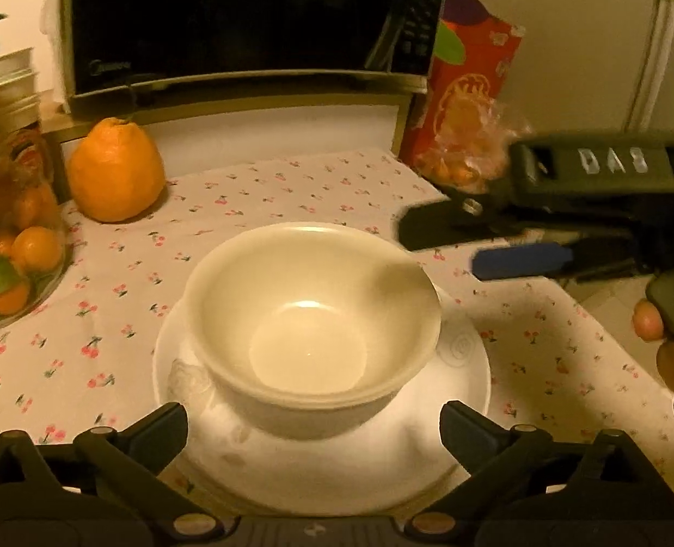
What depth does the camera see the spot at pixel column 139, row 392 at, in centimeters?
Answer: 20.7 cm
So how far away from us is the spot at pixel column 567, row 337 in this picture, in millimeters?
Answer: 306 mm
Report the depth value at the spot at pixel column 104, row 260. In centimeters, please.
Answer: 29.1 cm
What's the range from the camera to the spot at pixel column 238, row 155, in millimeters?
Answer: 480 mm
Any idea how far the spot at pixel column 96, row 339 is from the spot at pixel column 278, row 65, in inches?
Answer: 12.7 in
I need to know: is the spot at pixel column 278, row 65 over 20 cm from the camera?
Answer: Yes
